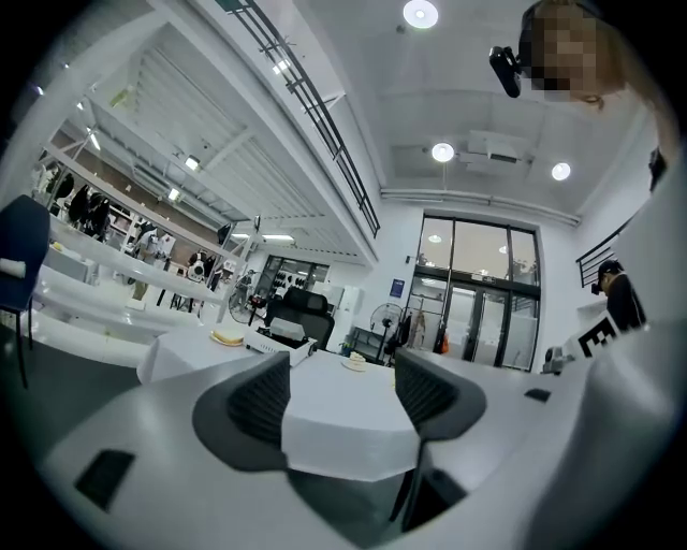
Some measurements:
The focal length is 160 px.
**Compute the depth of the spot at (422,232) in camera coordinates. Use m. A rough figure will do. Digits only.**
4.3

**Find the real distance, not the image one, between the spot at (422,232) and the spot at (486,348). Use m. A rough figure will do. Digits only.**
3.4

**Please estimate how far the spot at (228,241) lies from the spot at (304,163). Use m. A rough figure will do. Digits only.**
1.3

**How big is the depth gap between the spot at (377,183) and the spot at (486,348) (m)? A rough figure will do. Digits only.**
1.5

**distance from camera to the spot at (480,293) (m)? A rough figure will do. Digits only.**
3.3

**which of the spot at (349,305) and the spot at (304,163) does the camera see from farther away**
spot at (349,305)

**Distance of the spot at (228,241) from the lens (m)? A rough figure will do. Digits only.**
1.7

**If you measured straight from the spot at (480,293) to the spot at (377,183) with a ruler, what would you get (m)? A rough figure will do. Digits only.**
4.1

